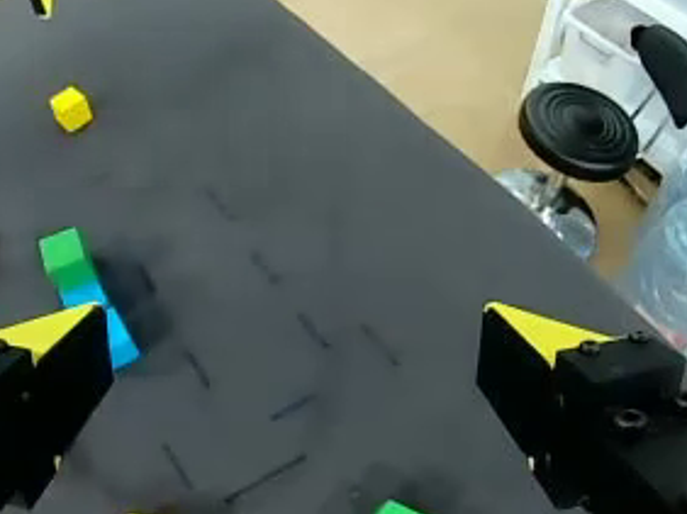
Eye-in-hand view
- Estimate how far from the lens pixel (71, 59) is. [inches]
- 20.9 in
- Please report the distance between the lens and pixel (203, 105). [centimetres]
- 49.5 cm
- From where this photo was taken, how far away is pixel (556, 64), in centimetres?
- 146.3 cm
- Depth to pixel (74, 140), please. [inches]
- 18.1 in
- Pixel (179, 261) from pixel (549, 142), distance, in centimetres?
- 88.3 cm
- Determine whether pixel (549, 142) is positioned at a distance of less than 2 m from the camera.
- yep
